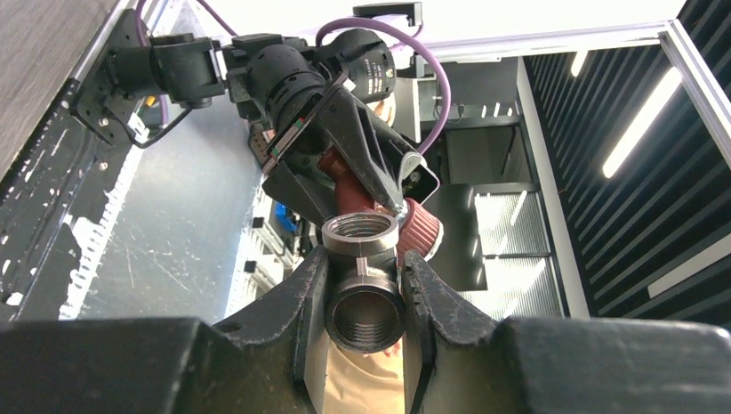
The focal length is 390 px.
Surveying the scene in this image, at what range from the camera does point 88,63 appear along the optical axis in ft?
1.545

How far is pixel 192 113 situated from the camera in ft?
2.260

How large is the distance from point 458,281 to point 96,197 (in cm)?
383.1

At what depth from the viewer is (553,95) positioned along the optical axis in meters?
4.244

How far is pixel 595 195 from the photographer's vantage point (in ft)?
11.399

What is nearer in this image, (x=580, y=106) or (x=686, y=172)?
(x=686, y=172)

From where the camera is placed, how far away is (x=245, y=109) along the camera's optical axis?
14.23 inches

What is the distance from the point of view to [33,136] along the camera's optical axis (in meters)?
0.398

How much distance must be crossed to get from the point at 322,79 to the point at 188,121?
48.8cm

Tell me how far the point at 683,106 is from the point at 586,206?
1.436 metres

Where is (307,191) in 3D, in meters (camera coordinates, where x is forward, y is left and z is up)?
(0.216, 0.033, 0.008)

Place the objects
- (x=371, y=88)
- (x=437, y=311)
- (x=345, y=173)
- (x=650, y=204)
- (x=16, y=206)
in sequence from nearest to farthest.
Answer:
(x=437, y=311) → (x=345, y=173) → (x=371, y=88) → (x=16, y=206) → (x=650, y=204)

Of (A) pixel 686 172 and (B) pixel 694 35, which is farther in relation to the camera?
(A) pixel 686 172

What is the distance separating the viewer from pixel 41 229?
0.400 m

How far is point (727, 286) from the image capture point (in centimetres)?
206.7

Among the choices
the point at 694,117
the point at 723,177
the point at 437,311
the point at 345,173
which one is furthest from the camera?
the point at 694,117

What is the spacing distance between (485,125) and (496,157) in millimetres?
467

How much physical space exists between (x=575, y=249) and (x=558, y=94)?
5.599ft

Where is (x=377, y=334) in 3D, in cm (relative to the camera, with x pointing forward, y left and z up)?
(12.0, -0.4, -4.0)

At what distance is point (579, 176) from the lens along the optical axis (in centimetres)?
379.5

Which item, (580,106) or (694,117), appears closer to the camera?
(694,117)

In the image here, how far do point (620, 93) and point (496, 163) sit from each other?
5.784 ft

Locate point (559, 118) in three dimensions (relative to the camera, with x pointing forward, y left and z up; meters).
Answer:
(4.196, -2.143, 0.970)
